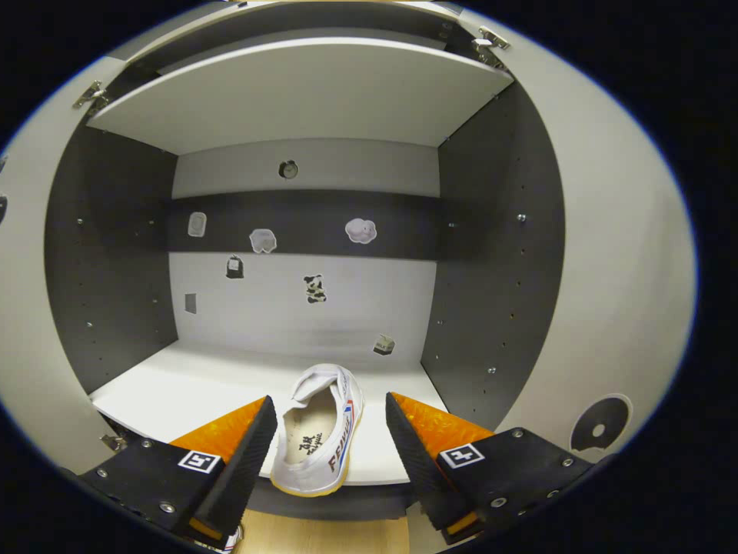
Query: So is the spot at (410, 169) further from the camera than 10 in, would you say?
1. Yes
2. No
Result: 1. Yes
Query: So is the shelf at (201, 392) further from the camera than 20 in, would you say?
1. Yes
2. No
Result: 2. No
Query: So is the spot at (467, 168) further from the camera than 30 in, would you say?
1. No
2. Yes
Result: 1. No
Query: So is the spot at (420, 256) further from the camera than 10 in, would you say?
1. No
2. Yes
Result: 2. Yes
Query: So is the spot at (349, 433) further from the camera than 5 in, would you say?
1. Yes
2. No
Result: 1. Yes
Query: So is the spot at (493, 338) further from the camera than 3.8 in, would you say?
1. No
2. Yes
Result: 2. Yes
